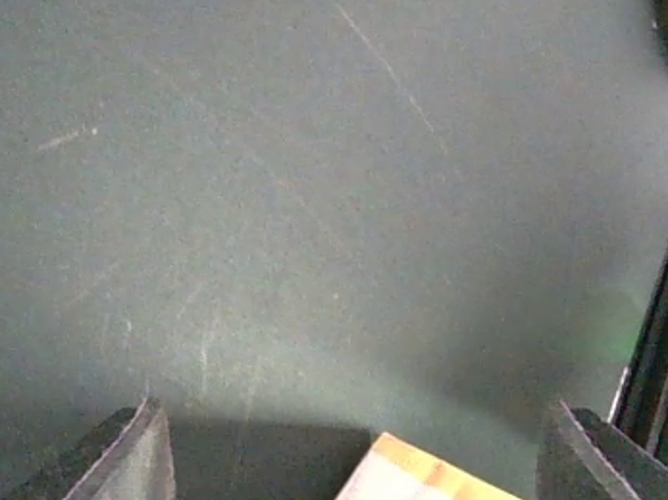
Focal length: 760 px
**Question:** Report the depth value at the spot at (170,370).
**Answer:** Approximately 22.3cm.

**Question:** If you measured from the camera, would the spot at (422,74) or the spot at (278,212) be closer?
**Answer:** The spot at (278,212).

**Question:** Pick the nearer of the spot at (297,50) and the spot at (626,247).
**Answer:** The spot at (297,50).

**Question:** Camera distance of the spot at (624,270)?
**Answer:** Approximately 41.7cm.

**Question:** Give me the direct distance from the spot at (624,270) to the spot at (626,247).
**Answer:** Approximately 1.3cm.

